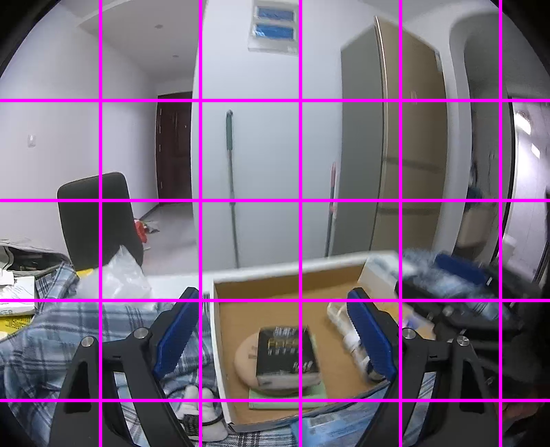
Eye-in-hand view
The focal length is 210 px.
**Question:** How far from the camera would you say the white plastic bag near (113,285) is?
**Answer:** approximately 21.6 centimetres

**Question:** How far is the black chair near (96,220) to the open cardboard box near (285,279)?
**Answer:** approximately 84.1 centimetres

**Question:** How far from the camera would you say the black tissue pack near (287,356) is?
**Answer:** approximately 14.7 centimetres

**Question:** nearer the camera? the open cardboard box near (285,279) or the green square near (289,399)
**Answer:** the green square

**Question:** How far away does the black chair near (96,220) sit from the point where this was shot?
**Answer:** approximately 64.3 centimetres

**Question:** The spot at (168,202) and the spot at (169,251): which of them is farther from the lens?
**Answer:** the spot at (168,202)

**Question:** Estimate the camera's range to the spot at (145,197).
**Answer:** approximately 297.4 centimetres

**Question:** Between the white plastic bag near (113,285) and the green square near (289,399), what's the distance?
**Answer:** approximately 25.1 centimetres

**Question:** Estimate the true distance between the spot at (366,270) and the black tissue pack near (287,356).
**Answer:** approximately 21.7 centimetres

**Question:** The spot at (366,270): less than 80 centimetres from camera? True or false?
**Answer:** true

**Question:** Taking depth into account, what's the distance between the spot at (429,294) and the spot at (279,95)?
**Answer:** approximately 131.6 centimetres

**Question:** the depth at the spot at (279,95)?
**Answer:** approximately 109.3 centimetres

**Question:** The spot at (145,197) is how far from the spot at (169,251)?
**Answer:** approximately 158.1 centimetres

